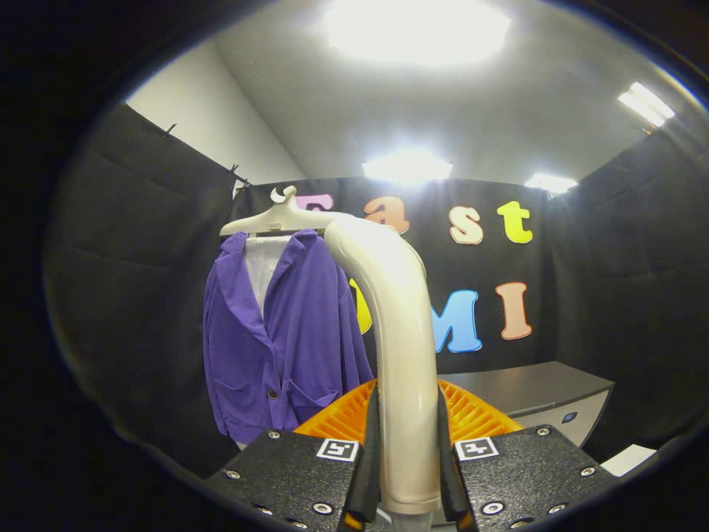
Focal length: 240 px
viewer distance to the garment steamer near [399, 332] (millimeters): 117
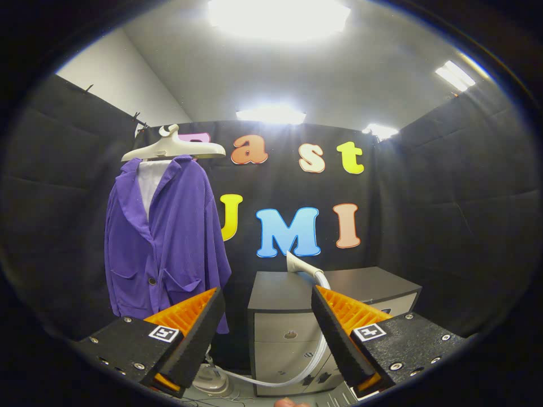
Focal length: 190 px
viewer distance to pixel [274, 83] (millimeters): 2240
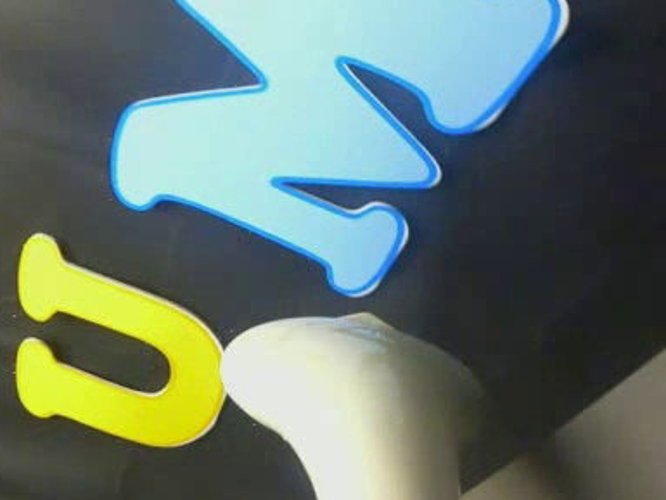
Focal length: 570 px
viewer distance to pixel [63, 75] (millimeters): 499
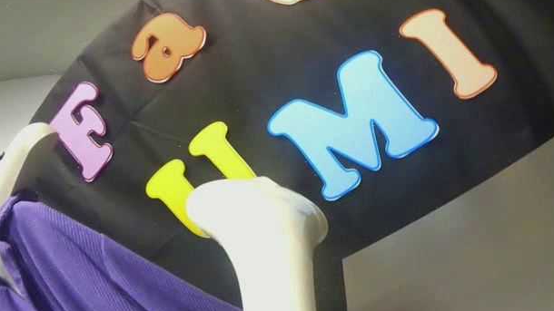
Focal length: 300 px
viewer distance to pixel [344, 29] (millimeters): 725
